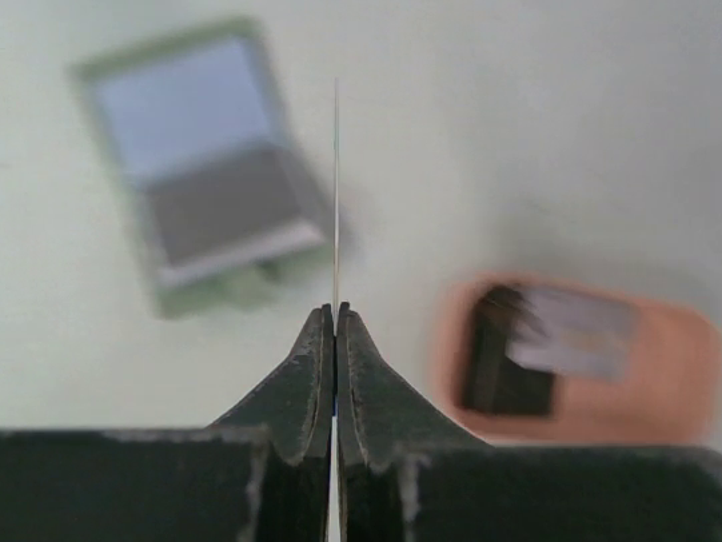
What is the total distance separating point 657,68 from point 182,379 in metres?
0.380

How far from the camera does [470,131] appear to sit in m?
0.374

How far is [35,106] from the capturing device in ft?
1.041

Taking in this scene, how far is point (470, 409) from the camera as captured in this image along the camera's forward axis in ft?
1.241

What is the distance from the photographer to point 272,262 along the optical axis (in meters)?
0.316

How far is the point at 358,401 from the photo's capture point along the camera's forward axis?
0.088m

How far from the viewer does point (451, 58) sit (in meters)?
0.369

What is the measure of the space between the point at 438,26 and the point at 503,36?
45 mm

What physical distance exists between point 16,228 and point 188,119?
0.116m

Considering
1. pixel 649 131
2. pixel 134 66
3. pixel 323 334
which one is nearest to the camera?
pixel 323 334

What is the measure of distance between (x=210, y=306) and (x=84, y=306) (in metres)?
0.072

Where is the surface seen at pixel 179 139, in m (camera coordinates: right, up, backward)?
(-0.105, 0.076, -0.328)

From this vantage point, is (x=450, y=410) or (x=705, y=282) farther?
(x=705, y=282)

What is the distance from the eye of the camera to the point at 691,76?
40.8 centimetres

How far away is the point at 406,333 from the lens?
1.226 ft

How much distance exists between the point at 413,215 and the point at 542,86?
12.5 cm

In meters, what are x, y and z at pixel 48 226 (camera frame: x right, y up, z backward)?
(-0.180, 0.026, -0.323)

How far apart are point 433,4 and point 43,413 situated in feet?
1.130

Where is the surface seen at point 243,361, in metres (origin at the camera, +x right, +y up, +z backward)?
(-0.072, -0.055, -0.352)

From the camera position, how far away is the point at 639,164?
1.322 ft

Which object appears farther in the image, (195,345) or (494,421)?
(494,421)

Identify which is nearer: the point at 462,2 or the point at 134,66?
the point at 134,66

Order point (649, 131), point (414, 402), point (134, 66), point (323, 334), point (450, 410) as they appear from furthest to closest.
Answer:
point (649, 131)
point (450, 410)
point (134, 66)
point (323, 334)
point (414, 402)
